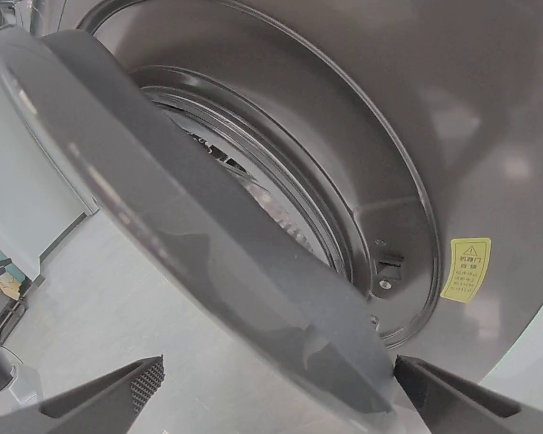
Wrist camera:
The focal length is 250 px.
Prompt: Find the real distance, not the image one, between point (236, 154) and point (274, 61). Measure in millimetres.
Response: around 66 mm

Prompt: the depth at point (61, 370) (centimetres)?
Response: around 86.7 cm

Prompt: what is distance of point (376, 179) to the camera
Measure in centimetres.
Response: around 11.0 cm

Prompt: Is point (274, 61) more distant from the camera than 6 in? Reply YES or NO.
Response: NO

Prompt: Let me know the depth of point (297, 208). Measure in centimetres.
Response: around 15.8 cm

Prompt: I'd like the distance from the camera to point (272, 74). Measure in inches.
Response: around 4.0 in

